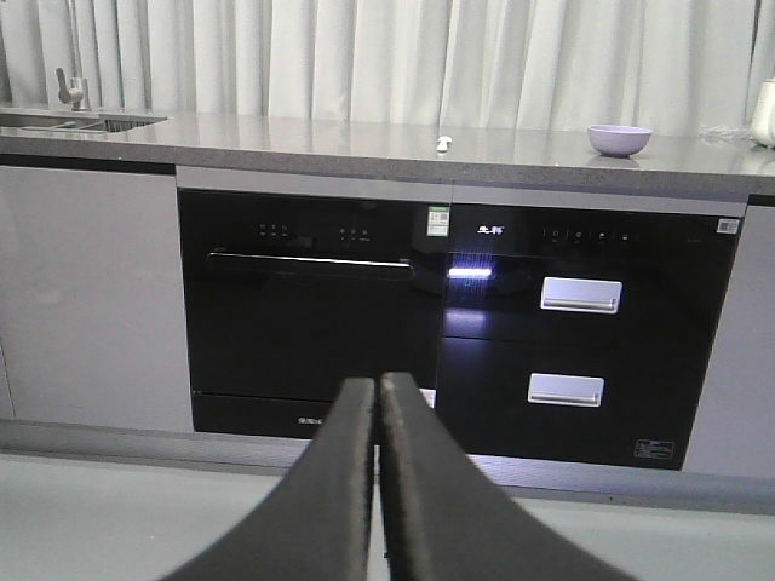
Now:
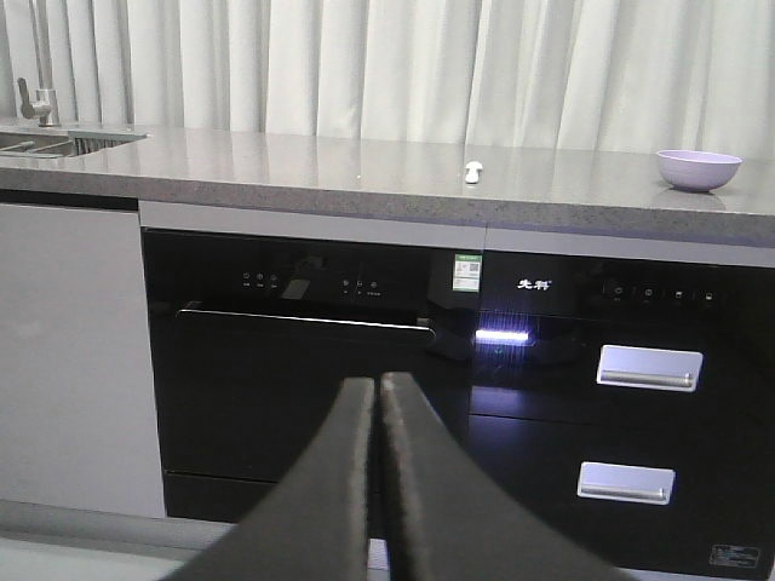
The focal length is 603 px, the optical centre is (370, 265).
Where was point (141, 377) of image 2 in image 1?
[175, 311]
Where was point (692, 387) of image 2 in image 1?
[614, 310]
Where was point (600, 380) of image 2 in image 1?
[543, 306]
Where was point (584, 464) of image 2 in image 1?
[532, 375]
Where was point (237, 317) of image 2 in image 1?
[256, 260]
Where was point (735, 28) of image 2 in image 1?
[662, 26]
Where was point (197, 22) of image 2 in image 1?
[208, 21]
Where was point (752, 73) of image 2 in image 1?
[677, 64]
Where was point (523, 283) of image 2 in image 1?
[482, 229]
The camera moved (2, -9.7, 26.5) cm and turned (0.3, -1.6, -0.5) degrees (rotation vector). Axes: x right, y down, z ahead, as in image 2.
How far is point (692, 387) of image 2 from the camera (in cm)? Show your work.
Match in image 1: (614, 310)
Lens distortion: small
Corrected for the turn = (614, 310) rotated by (-0.3, 1.6, 0.5) degrees = (634, 316)
Disparity in y = 316 - 387 = -71 px
Pixels from centre = 316 - 265 = 51 px
Depth = (focal length * move down - pixels from centre * move ahead) / disparity = (603 * (-9.7) - 51 * 26.5) / (-71) = (-5849.1 - 1351.5) / (-71) = -7200.6 / (-71) = 101.4 cm
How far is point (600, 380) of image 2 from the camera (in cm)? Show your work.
Match in image 1: (543, 306)
Lens distortion: small
Corrected for the turn = (543, 306) rotated by (-0.3, 1.6, 0.5) degrees = (561, 311)
Disparity in y = 311 - 380 = -69 px
Pixels from centre = 311 - 265 = 46 px
Depth = (focal length * move down - pixels from centre * move ahead) / disparity = (603 * (-9.7) - 46 * 26.5) / (-69) = (-5849.1 - 1219) / (-69) = -7068.1 / (-69) = 102.4 cm
